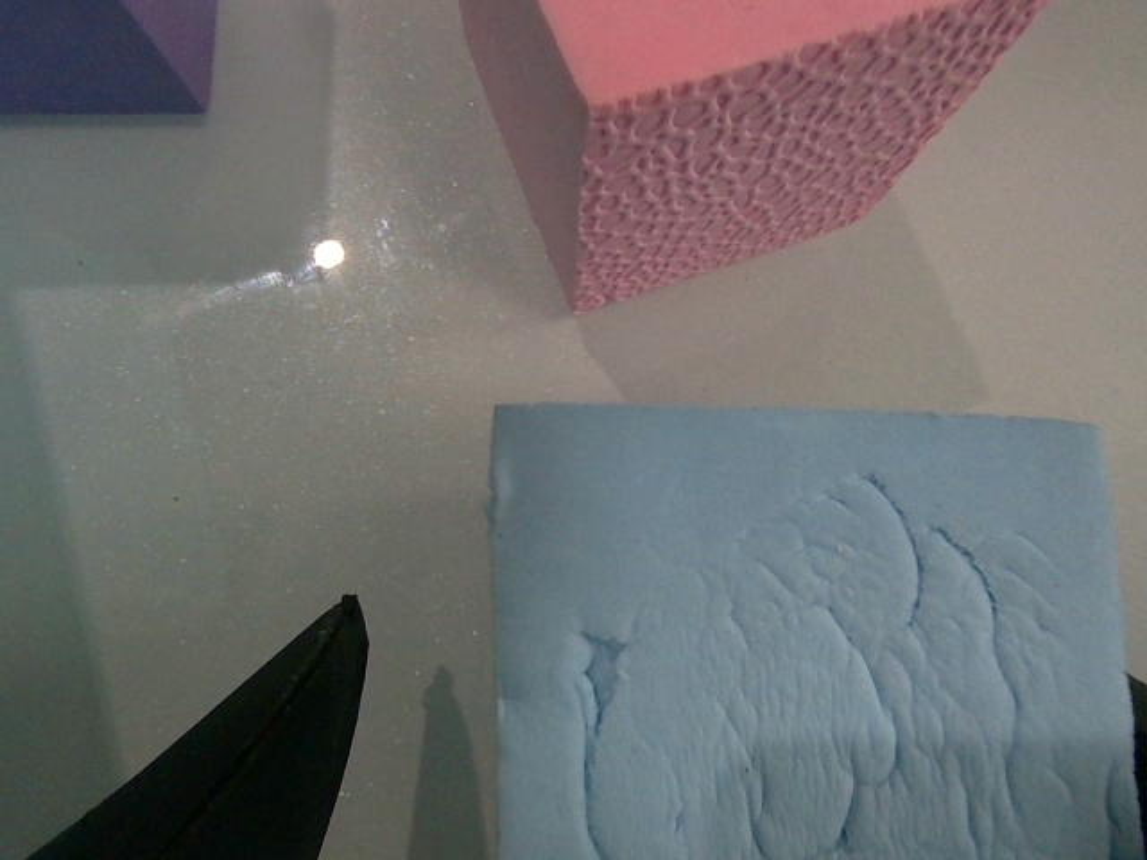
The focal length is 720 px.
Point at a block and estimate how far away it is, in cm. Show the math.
Pixel: (807, 627)
Edge pixels: (495, 632), (1122, 632)
Apparent size = 1122 - 495 = 627 px
Actual size ≈ 5.7 cm
Distance from the camera = focal length · actual size / apparent size = 720 · 5.7 / 627 = 6.5 cm
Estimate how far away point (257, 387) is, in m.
0.130
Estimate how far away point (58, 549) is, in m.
0.122
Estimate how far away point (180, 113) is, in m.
0.135
